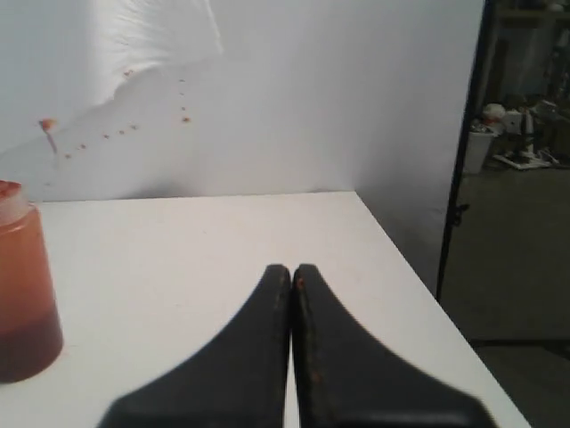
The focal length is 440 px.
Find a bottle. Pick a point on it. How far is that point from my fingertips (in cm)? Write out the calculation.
Where the fingertips would meet: pixel (290, 319), depth ≈ 12.0 cm
Bottle: pixel (23, 304), depth ≈ 36.8 cm
Forward = object depth − fingertip depth = 36.8 − 12.0 = 24.8 cm
Right of the fingertips ≈ -21.8 cm
Down from the fingertips ≈ 5.6 cm
Total distance = √(forward² + right² + down²) = √(24.8² + (-21.8)² + 5.6²) = 33.5 cm
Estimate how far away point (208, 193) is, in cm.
77.0
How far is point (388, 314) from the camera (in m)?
0.496
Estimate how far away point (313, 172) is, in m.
0.782
